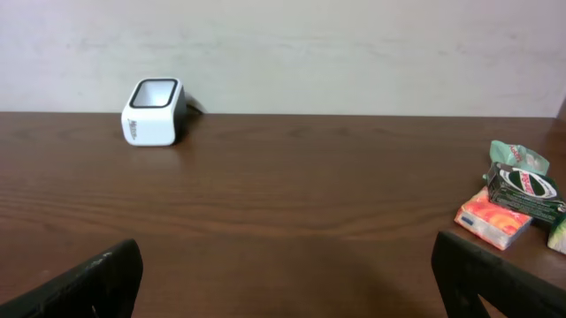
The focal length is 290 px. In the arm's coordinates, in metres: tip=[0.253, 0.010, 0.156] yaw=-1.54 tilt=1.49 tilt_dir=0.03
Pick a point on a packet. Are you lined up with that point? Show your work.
Packet: pixel (496, 223)
Where the gripper would land, going straight down: below the picture
Offset right in the picture ≈ 0.224 m
Offset up in the picture ≈ 0.164 m
Picture right, in the arm's axes = (cos(yaw), sin(yaw)) = (cos(-1.54), sin(-1.54)) = (0.031, -1.000)
Picture up, in the arm's axes = (-sin(yaw), cos(yaw)) = (1.000, 0.031)
Move = offset right × picture right + offset up × picture up = 0.224 × (0.031, -1.000) + 0.164 × (1.000, 0.031) = (0.171, -0.219) m
Goal = tip + move = (0.253, 0.010) + (0.171, -0.219) = (0.424, -0.209) m
Distance to move = √(0.171² + (-0.219)²) = 0.278 m
Lined up (within 0.02 m)? 0.278 ≥ 0.02, so no
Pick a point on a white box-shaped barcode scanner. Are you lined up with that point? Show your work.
White box-shaped barcode scanner: pixel (154, 114)
Where the gripper would land, going straight down: below the picture
Offset right in the picture ≈ -0.210 m
Offset up in the picture ≈ 0.373 m
Picture right, in the arm's axes = (cos(yaw), sin(yaw)) = (cos(-1.54), sin(-1.54)) = (0.031, -1.000)
Picture up, in the arm's axes = (-sin(yaw), cos(yaw)) = (1.000, 0.031)
Move = offset right × picture right + offset up × picture up = -0.210 × (0.031, -1.000) + 0.373 × (1.000, 0.031) = (0.366, 0.222) m
Goal = tip + move = (0.253, 0.010) + (0.366, 0.222) = (0.619, 0.232) m
Distance to move = √(0.366² + 0.222²) = 0.428 m
Lined up (within 0.02 m)? 0.428 ≥ 0.02, so no
